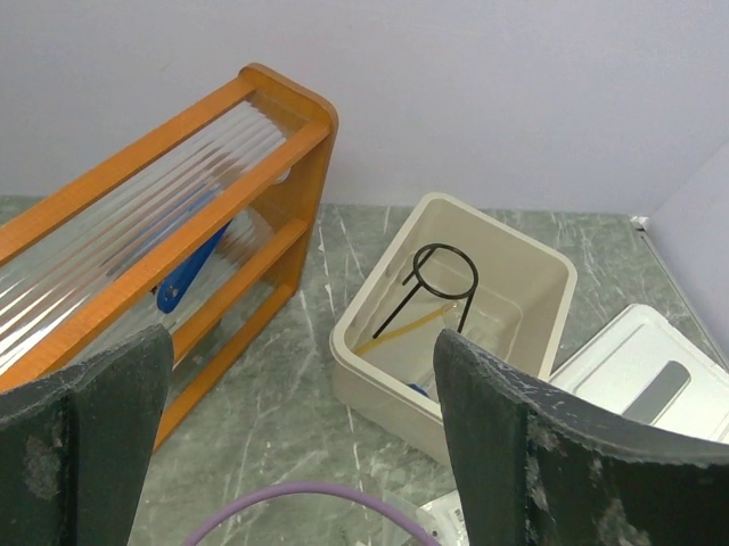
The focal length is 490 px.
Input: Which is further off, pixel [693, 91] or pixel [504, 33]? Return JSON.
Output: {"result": "pixel [693, 91]"}
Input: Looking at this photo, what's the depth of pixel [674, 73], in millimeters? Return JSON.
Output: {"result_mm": 719}
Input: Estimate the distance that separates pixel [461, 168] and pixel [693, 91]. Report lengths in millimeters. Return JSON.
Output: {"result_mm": 341}
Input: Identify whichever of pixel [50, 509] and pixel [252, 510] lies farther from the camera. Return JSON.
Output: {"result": "pixel [252, 510]"}
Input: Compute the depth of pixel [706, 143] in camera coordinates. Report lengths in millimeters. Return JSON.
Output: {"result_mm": 849}
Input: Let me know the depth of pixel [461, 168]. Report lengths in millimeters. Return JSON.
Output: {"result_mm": 797}
